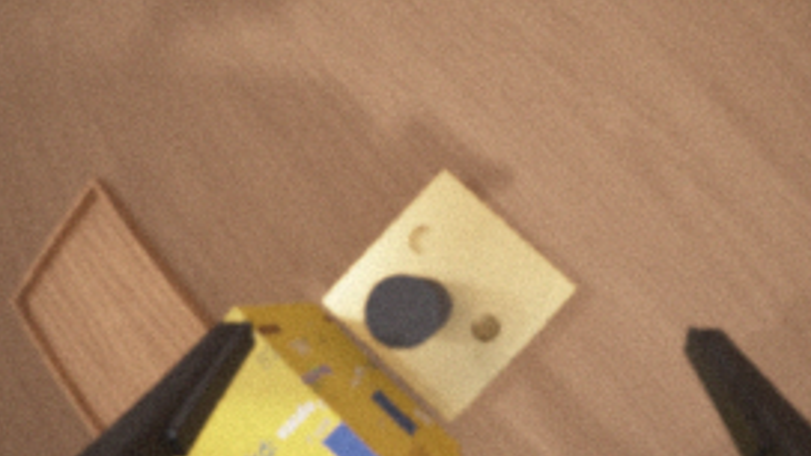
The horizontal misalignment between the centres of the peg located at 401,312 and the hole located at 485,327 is 2.6 cm.
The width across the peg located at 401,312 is 2.3 cm.
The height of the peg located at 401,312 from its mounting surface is 5.3 cm.
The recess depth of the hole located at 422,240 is 0.7 cm.
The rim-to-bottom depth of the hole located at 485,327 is 1.5 cm.
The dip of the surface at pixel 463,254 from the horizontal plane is 0 degrees.
